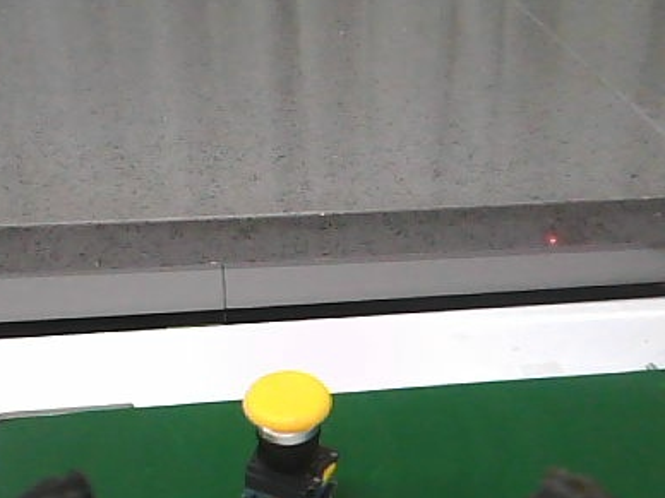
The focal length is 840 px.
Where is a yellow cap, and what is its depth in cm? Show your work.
Position in the image: (285, 401)
Edge pixels: (244, 402), (331, 402)
Span in pixels = 331 - 244 = 87 px
True span ≈ 3.8 cm
Distance = focal length * true span / span in pixels = 840 * 3.8 / 87 = 36.7 cm
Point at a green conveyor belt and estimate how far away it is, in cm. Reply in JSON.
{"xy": [441, 462], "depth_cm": 43.3}
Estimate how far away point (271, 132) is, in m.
0.72
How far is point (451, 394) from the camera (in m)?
0.48
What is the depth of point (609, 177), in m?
0.65
